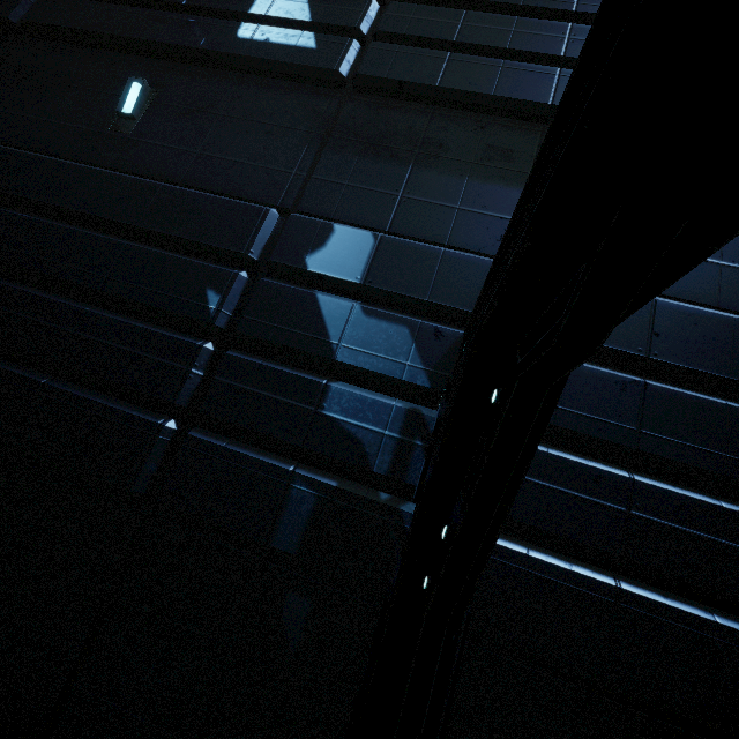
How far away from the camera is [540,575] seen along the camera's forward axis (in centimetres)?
316

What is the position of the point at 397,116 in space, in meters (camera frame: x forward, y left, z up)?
(5.20, -0.40, 3.57)

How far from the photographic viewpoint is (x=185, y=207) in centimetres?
469

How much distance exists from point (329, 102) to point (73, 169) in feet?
12.0

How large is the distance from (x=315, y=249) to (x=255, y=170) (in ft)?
5.84

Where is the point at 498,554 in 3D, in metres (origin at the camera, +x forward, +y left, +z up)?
(3.23, -1.13, -1.62)

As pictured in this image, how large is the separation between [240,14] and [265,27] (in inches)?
23.5

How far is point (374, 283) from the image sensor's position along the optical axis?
415cm

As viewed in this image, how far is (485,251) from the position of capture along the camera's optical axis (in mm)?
4426

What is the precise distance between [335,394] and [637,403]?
2.94 metres

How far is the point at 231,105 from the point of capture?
5.50 m

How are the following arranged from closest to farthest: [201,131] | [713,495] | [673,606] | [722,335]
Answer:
1. [673,606]
2. [713,495]
3. [722,335]
4. [201,131]

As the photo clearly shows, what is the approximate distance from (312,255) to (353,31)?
3969 mm

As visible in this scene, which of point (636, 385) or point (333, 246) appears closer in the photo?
point (636, 385)

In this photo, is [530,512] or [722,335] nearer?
[530,512]

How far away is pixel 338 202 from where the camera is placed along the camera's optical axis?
4.80 metres

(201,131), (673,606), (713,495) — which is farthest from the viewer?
(201,131)

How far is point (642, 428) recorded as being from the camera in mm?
3469

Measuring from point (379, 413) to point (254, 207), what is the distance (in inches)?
120

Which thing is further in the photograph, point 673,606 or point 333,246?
point 333,246

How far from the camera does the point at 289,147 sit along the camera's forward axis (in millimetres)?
5164

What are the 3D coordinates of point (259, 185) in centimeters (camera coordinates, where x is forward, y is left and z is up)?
(499, 149, 249)

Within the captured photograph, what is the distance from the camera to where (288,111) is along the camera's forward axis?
538 cm
